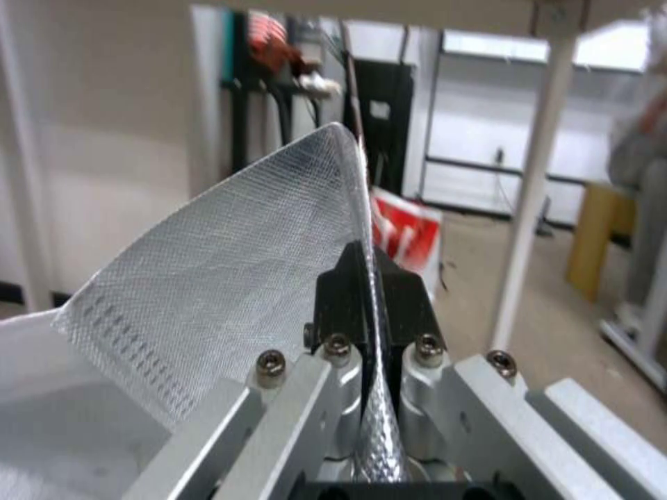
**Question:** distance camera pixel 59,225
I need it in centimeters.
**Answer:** approx. 97.5 cm

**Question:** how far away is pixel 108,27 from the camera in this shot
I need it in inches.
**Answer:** approx. 32.4 in

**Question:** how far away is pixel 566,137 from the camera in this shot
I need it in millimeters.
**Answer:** approx. 2619 mm

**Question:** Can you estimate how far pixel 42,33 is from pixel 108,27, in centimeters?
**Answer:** approx. 18.6 cm

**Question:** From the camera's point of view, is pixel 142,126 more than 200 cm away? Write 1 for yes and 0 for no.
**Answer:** 0

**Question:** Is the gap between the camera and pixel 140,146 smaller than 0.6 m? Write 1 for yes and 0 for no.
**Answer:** 0

